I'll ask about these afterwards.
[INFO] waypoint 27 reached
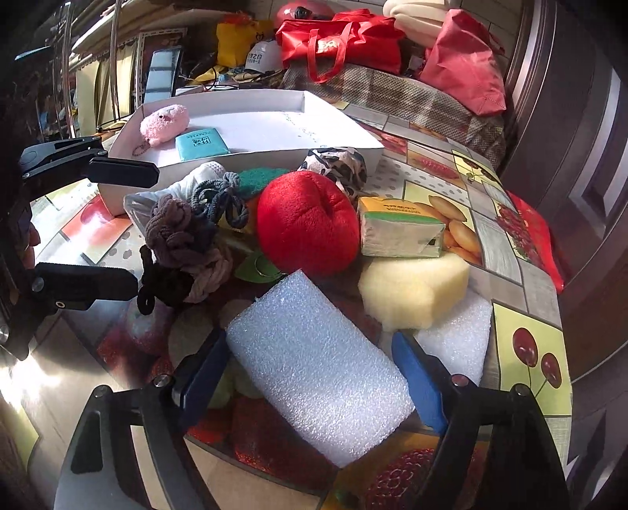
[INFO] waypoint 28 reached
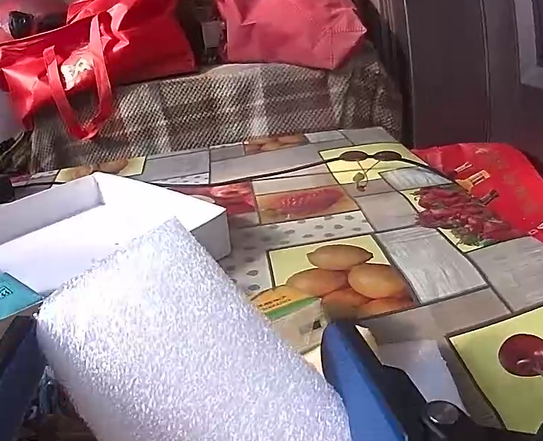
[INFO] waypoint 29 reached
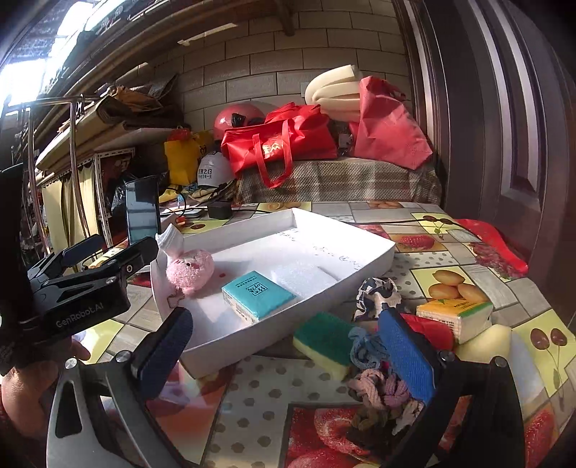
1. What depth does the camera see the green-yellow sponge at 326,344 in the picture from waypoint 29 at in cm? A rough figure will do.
16
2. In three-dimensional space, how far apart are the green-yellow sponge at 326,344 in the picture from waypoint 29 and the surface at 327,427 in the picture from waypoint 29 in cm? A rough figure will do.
7
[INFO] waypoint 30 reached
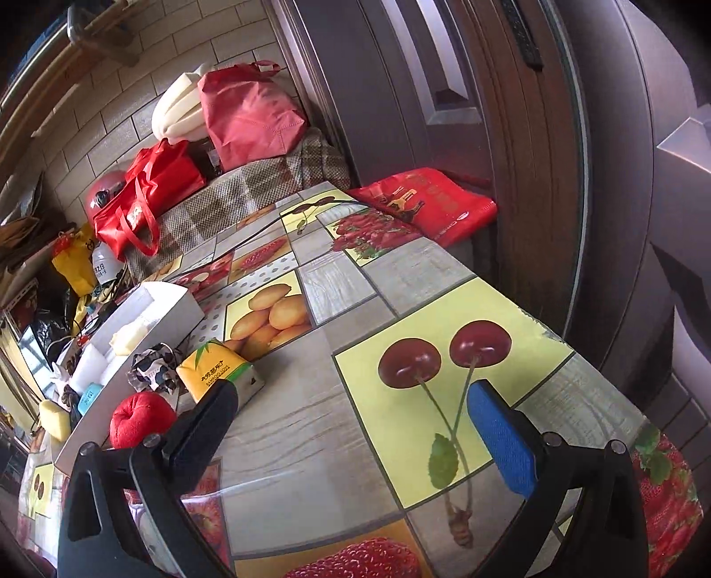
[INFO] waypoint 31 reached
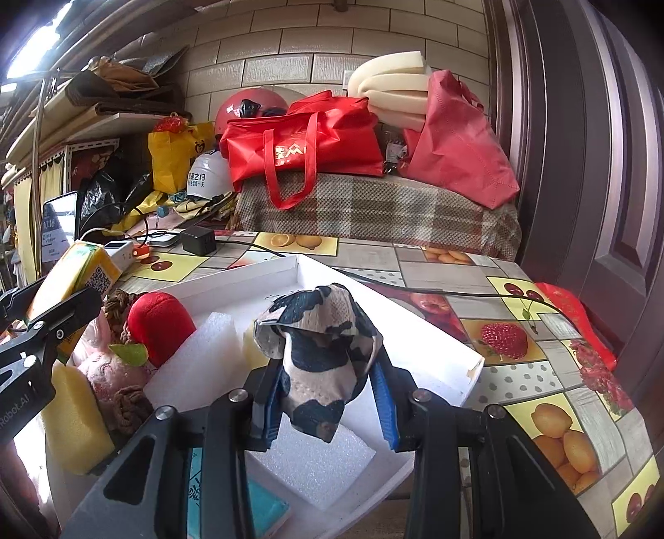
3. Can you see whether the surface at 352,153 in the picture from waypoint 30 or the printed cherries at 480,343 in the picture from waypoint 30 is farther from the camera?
surface at 352,153 in the picture from waypoint 30
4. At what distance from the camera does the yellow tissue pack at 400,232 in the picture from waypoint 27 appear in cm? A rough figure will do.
13
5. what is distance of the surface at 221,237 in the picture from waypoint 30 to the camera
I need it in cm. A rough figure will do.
55
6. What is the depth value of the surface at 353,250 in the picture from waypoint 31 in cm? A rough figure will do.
44
